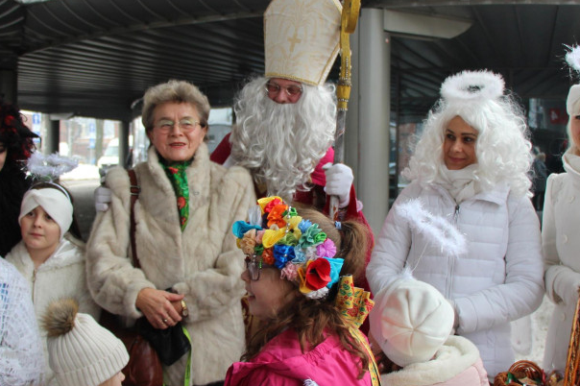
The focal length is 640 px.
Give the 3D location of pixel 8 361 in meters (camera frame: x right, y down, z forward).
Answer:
(-0.96, 0.57, 2.14)

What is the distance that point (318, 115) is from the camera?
9.43ft

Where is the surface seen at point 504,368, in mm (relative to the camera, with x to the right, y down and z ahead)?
(796, 652, 2414)

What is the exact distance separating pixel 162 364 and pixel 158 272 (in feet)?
1.15

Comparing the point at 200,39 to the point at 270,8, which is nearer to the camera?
the point at 270,8

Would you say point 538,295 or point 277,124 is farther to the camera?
point 277,124

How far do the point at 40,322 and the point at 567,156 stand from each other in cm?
209

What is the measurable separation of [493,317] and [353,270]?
0.77 m

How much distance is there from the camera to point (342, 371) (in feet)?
5.08

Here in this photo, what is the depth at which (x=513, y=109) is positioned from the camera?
2.61 m

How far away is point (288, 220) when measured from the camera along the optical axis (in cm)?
162

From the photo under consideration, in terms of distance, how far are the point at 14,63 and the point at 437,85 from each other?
6.81 m

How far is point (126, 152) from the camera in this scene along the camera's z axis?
21795mm

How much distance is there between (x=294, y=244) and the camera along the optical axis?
1595 mm

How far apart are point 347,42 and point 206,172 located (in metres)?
0.76

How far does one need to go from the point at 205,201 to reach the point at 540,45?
26.3 ft

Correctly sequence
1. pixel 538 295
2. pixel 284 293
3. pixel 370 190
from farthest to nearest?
1. pixel 370 190
2. pixel 538 295
3. pixel 284 293

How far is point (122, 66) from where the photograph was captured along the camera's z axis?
11132 mm

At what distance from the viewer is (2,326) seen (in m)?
2.19

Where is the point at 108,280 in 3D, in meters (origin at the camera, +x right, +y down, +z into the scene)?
(-0.68, 0.33, 2.39)

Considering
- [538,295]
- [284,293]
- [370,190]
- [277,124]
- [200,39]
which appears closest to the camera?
[284,293]

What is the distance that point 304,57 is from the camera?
2787 millimetres

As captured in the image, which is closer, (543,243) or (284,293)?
(284,293)
